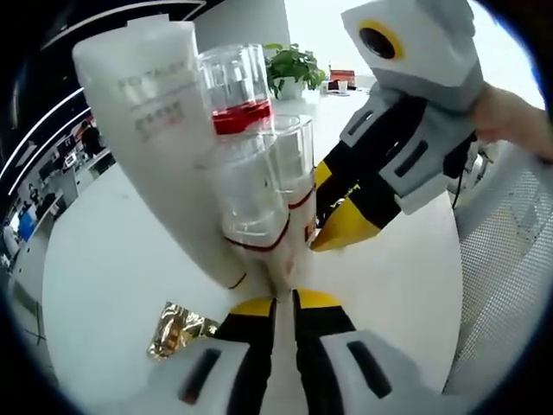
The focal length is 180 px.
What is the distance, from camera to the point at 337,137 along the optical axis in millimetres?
359

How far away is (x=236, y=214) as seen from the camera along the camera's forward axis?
0.233ft

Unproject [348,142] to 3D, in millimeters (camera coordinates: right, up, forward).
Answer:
(50, 47, 120)

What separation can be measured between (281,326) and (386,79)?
19.6 cm

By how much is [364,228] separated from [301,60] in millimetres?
915

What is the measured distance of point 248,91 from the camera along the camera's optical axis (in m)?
0.085

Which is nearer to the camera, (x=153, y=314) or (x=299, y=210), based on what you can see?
(x=299, y=210)

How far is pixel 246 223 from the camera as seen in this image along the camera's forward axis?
0.071 m

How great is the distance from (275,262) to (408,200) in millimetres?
75

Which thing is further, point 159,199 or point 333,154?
point 333,154

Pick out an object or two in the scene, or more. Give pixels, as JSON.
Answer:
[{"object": "table", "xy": [104, 259]}]

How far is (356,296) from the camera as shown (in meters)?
0.126

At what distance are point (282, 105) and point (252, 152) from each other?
78.7 centimetres

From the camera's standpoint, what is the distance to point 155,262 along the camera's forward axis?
173 mm

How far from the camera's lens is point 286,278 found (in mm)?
107

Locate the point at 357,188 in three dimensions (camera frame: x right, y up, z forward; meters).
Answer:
(0.045, 0.011, 0.100)

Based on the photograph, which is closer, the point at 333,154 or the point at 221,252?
the point at 221,252

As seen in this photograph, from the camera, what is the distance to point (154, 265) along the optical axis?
0.554ft
